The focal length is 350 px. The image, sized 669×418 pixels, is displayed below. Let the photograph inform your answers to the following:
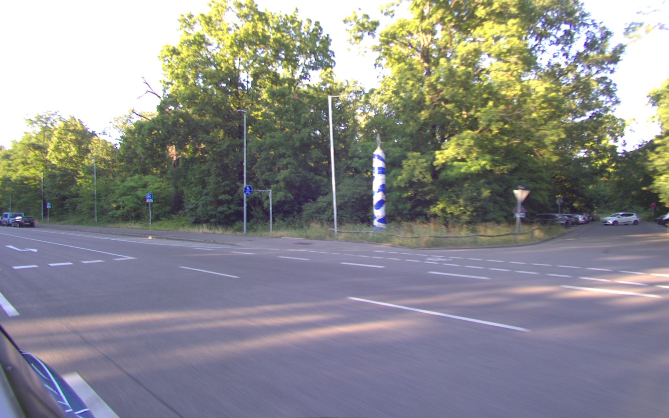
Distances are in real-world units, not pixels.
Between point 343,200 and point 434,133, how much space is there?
721cm

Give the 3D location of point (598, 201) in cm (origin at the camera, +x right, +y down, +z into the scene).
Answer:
(4920, -112, 6352)

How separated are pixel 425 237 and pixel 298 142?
1218 cm

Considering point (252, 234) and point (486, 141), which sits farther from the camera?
point (252, 234)

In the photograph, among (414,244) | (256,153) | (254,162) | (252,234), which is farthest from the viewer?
(256,153)

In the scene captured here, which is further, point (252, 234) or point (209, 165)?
point (209, 165)

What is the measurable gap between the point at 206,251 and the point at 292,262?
5.81 meters

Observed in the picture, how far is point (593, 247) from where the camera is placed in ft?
54.3

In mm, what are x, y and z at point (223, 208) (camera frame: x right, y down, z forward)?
(-8447, 35, 27766)

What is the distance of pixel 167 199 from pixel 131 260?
2901cm

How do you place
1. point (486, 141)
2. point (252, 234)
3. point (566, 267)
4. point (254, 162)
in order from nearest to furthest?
point (566, 267), point (486, 141), point (252, 234), point (254, 162)

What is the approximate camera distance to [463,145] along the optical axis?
20423 millimetres

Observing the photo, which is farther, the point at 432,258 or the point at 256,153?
the point at 256,153

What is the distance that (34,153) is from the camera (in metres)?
59.5

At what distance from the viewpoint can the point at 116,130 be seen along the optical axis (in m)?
68.2

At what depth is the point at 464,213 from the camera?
812 inches

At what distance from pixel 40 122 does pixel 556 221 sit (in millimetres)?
77054

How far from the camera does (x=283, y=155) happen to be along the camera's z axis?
972 inches

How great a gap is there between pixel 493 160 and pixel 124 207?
39760 mm

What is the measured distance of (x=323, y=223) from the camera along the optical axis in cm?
2289

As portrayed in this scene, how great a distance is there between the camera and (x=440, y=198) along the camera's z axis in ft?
68.4

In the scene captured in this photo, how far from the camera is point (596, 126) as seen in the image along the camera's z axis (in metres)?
44.3

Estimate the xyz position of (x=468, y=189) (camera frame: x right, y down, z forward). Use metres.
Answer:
(8.09, -1.05, 20.15)
